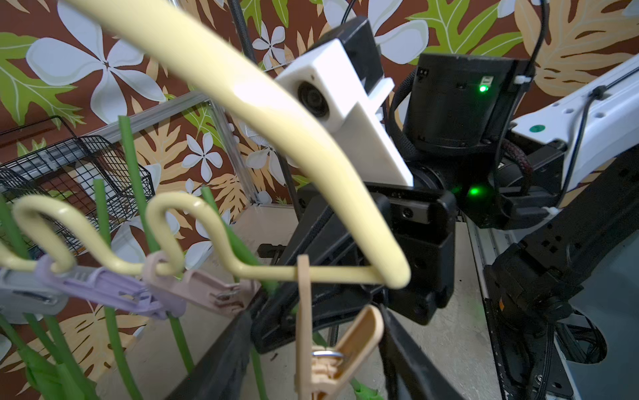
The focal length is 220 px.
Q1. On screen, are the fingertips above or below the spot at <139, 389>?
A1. above

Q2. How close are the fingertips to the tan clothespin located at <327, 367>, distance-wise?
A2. 0.6 inches

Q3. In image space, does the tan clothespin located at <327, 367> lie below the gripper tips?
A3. yes

